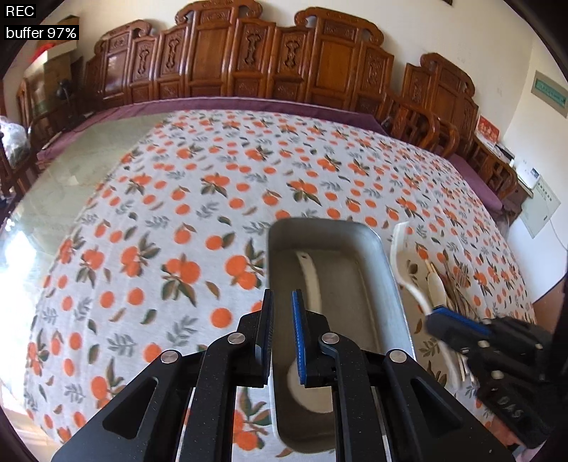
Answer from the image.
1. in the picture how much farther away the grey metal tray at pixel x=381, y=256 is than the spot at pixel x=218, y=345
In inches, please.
Approx. 5.6 inches
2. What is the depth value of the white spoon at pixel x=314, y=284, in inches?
Approx. 9.2 inches
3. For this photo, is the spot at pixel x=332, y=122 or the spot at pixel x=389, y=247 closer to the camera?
The spot at pixel x=389, y=247
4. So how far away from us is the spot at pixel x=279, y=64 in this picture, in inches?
Approx. 35.7 inches
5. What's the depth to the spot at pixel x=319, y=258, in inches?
Approx. 10.1 inches
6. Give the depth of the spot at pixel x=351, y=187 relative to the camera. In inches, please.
Approx. 14.4 inches
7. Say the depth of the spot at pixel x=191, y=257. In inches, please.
Approx. 9.3 inches
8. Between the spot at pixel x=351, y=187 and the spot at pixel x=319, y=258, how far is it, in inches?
Approx. 7.0 inches
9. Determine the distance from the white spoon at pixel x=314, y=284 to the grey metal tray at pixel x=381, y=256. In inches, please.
Approx. 3.1 inches
